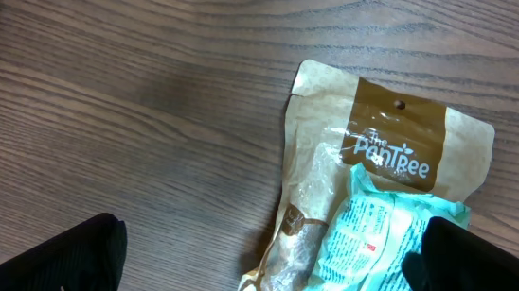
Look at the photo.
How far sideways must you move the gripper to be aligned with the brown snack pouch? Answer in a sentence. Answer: I'd say 0.105m to the right.
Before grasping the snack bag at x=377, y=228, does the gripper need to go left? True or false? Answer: False
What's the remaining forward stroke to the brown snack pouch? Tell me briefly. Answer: Close to 0.112m.
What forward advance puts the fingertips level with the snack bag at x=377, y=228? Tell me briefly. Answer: Still 0.071m.
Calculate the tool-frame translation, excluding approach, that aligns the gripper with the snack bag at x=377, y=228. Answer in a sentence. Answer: It's 0.068m to the right and 0.069m down.
